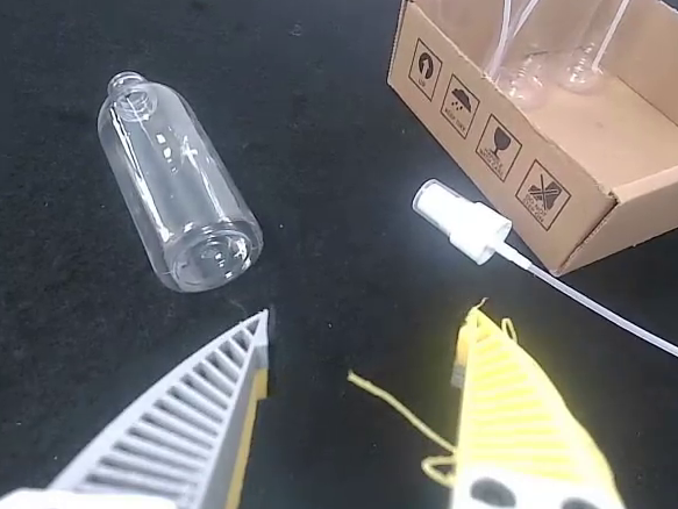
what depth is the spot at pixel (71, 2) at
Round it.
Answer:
33 cm.
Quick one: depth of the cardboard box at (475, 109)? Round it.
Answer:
25 cm.
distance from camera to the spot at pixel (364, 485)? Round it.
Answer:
18 cm.
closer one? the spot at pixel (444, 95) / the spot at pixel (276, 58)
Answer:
The spot at pixel (444, 95).
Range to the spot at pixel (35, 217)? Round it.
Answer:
23 cm.
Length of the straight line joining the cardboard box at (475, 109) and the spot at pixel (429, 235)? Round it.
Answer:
6 cm.
